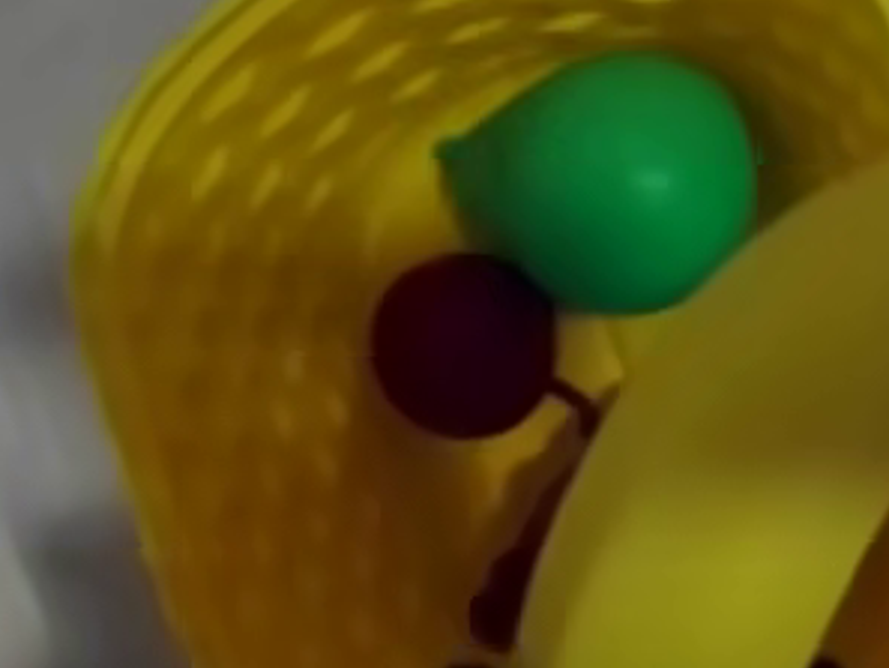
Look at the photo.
**What width must the gripper clear to close on the small dark-red fruit at <459, 339>? Measure in centimetres. Format: JSON**
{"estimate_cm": 5.1}

**How much is the distance from the small dark-red fruit at <459, 339> to the green toy pear at <612, 181>? Measure in centimetres. Format: JSON**
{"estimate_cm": 6.0}

